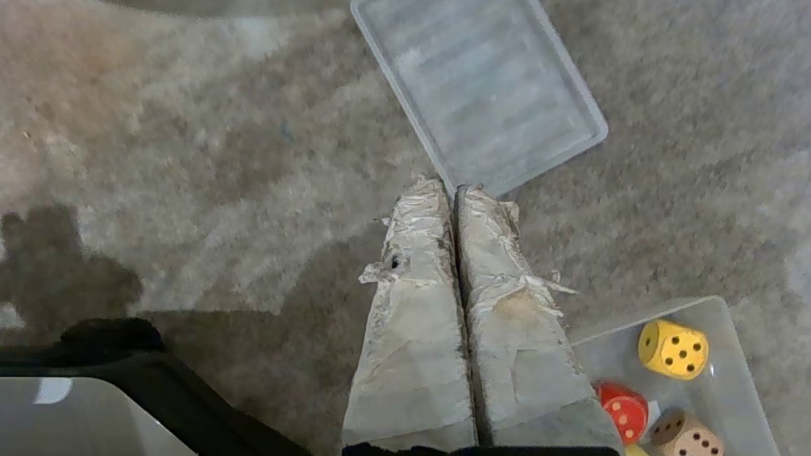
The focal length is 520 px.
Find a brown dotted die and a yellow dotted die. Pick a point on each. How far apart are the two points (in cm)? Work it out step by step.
Brown dotted die: at (687, 442), depth ≈ 51.1 cm
Yellow dotted die: at (673, 348), depth ≈ 51.4 cm
Difference in the image plane ≈ 9.4 cm
Depth difference = 51.4 − 51.1 = 0.3 cm
Total distance = √(difference in the image plane² + depth difference²) = √(9.4² + 0.3²) = 9.4 cm
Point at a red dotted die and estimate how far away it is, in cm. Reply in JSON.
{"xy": [624, 409], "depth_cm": 51.5}
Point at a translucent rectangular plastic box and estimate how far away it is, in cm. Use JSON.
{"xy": [741, 391], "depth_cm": 50.7}
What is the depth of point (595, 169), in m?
0.571
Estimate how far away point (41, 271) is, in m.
0.606
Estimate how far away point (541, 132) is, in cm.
57.4
